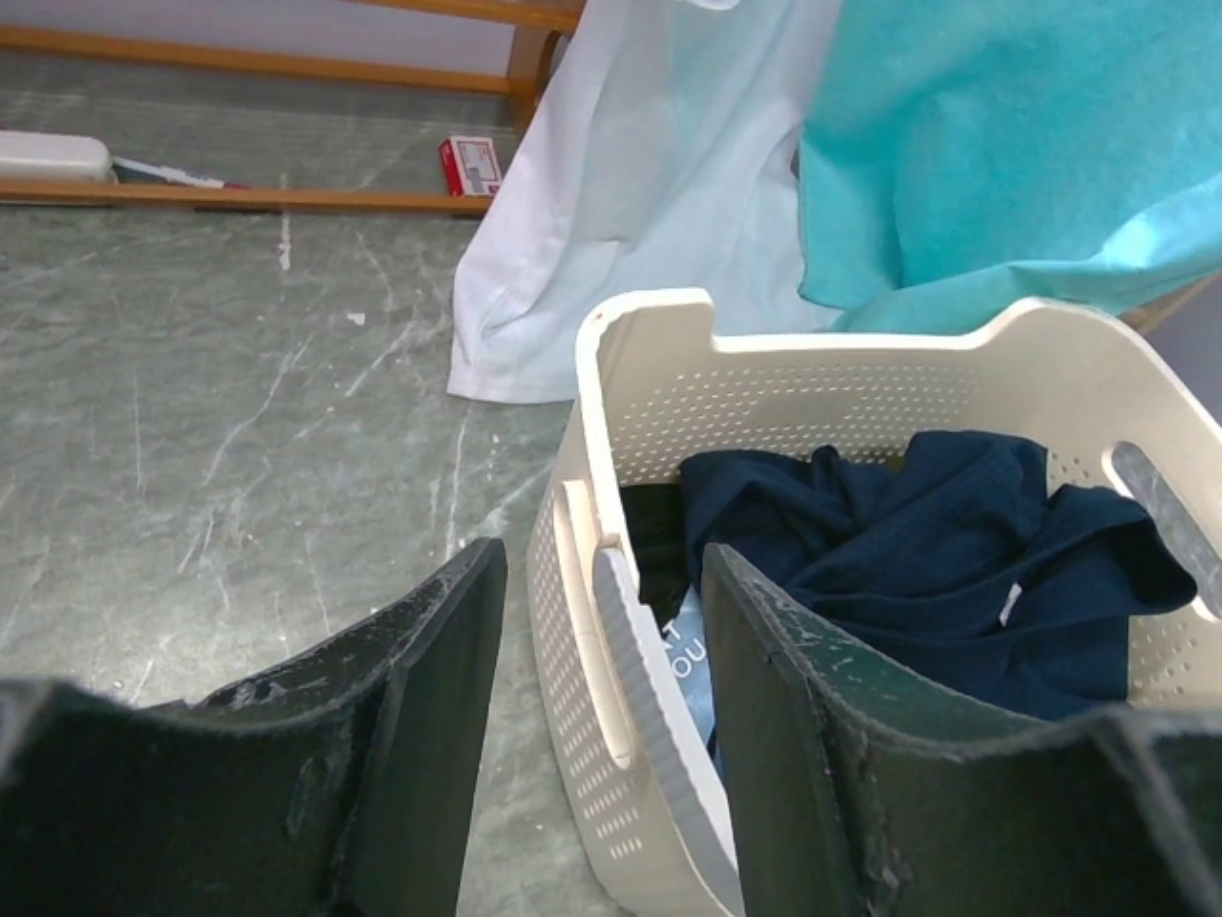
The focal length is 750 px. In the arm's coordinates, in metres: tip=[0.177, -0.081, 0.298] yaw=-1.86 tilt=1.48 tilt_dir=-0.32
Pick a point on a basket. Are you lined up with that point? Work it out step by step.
Basket: at (1062, 377)
Where the gripper would land if lowered vertically: (440, 810)
Offset right in the picture ≈ 0.336 m
Offset up in the picture ≈ 0.247 m
Picture right, in the arm's axes = (cos(yaw), sin(yaw)) = (cos(-1.86), sin(-1.86)) = (-0.285, -0.958)
Picture up, in the arm's axes = (-sin(yaw), cos(yaw)) = (0.958, -0.285)
Move = offset right × picture right + offset up × picture up = 0.336 × (-0.285, -0.958) + 0.247 × (0.958, -0.285) = (0.141, -0.392) m
New position = tip + move = (0.177, -0.081) + (0.141, -0.392) = (0.318, -0.473) m
Distance to move = √(0.141² + (-0.392)²) = 0.417 m
Lined up (within 0.02 m)? 0.417 ≥ 0.02, so no
